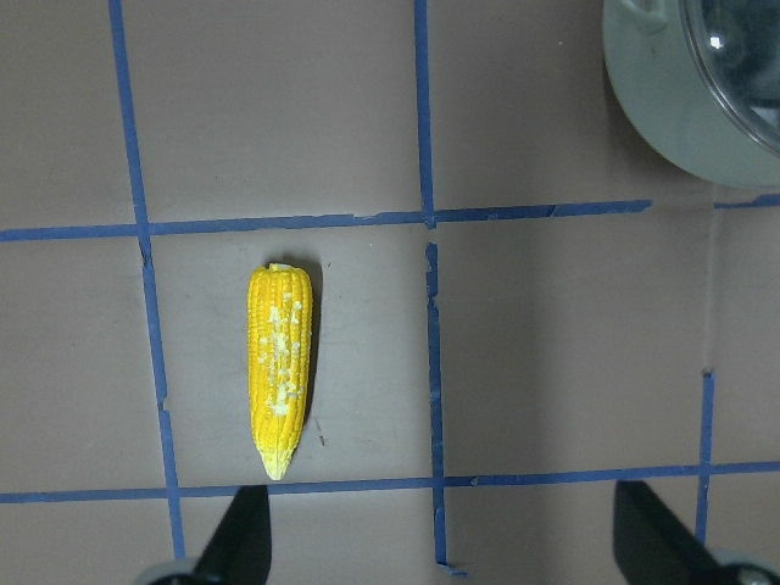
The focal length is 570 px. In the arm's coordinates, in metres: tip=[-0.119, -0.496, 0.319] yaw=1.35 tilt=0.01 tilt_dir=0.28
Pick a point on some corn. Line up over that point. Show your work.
Corn: at (280, 287)
Where the gripper would land: (407, 313)
Gap right in the picture ≈ -0.099 m
Gap up in the picture ≈ 0.030 m
Picture right, in the arm's axes = (cos(yaw), sin(yaw)) = (cos(1.35), sin(1.35)) = (0.219, 0.976)
Picture up, in the arm's axes = (-sin(yaw), cos(yaw)) = (-0.976, 0.219)
Move = gap right × picture right + gap up × picture up = -0.099 × (0.219, 0.976) + 0.030 × (-0.976, 0.219) = (-0.051, -0.090) m
Target = tip + move = (-0.119, -0.496) + (-0.051, -0.090) = (-0.170, -0.586) m
Length of the move = √((-0.051)² + (-0.090)²) = 0.103 m
Lined up before the move (within 0.02 m)? 0.103 ≥ 0.02, so no
